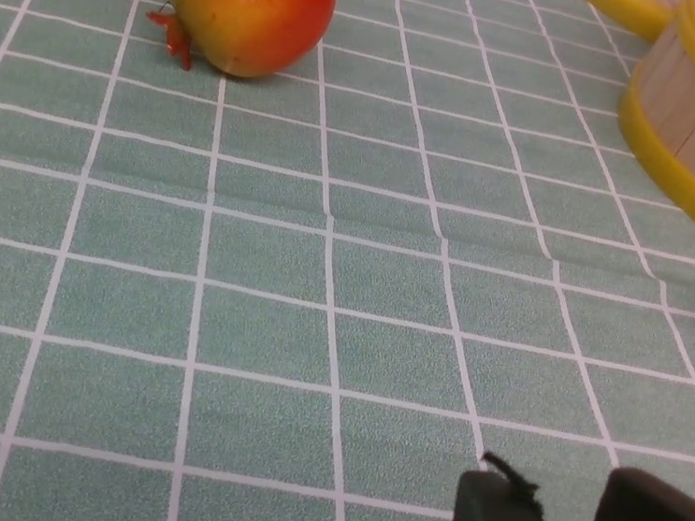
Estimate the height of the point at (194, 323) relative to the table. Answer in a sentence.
Its height is 0.0 in.
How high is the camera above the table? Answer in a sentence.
It's 7.9 in up.
